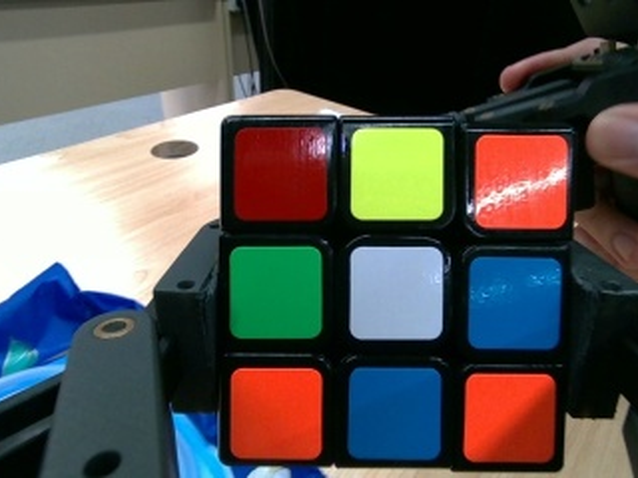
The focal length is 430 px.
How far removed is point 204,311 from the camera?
0.227ft

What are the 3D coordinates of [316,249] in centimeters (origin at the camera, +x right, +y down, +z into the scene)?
(0.0, 0.2, 7.3)

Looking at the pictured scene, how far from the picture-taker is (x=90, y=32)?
4.803 feet

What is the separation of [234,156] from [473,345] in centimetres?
5.1

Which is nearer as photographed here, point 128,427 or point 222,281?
point 128,427

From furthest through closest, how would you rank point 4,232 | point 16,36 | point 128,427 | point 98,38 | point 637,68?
point 98,38 > point 16,36 > point 4,232 > point 637,68 > point 128,427

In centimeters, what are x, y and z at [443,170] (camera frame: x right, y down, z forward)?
(2.1, -1.2, 7.2)

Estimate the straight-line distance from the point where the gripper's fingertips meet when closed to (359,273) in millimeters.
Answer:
39

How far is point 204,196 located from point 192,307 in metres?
0.332

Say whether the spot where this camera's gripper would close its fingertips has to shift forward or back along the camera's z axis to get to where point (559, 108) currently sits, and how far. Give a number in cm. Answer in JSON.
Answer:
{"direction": "forward", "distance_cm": 4.4}

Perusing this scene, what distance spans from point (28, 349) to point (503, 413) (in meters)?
0.229

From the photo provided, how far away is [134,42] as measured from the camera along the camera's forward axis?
1588 mm

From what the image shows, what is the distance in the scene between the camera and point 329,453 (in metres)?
0.074

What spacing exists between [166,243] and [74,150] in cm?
21.6

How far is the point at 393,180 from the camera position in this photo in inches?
2.84

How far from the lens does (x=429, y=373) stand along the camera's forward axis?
0.235ft

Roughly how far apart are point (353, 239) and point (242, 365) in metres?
0.028

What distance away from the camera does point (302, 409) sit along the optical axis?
7.3cm

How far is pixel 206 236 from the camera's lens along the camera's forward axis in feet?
0.303

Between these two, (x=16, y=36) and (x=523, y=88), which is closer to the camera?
(x=523, y=88)

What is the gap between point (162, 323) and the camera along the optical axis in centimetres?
7.1

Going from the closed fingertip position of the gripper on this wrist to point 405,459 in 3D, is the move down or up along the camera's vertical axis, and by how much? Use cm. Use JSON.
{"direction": "down", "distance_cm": 3.6}

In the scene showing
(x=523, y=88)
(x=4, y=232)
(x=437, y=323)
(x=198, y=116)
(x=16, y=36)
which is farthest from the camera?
(x=16, y=36)

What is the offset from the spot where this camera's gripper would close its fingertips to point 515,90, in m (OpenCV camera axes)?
(0.079, -0.071, 0.088)

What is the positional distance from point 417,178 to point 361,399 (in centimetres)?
3.8

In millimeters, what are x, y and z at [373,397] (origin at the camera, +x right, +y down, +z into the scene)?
(9, 27, 72)

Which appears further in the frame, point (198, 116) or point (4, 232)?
point (198, 116)
